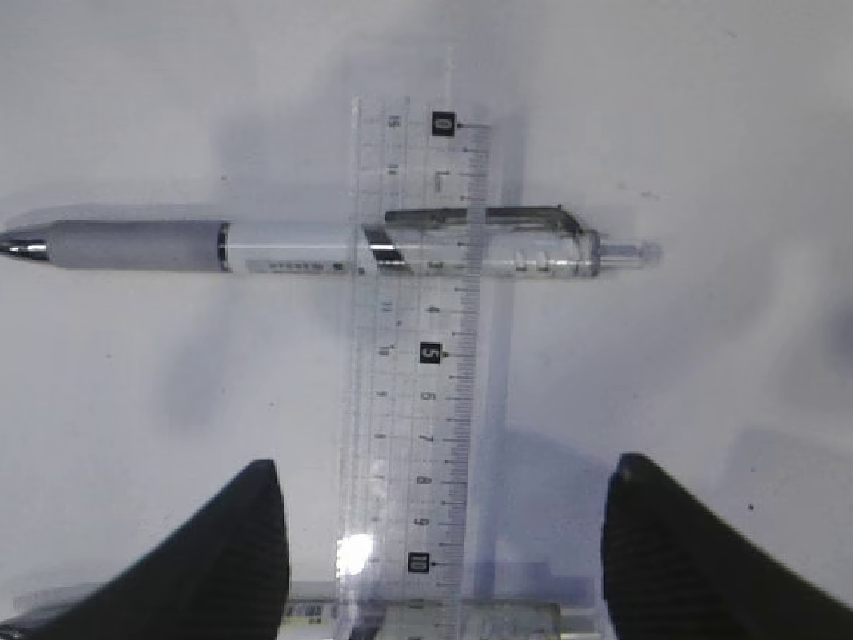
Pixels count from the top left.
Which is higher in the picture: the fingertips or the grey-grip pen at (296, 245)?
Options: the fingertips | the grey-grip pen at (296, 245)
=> the grey-grip pen at (296, 245)
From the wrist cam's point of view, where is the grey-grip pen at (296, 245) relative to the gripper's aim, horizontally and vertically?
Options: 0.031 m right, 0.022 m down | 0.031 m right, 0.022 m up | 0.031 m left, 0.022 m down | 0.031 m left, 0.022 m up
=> 0.031 m left, 0.022 m up
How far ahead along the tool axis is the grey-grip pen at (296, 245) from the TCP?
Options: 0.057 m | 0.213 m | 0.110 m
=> 0.057 m
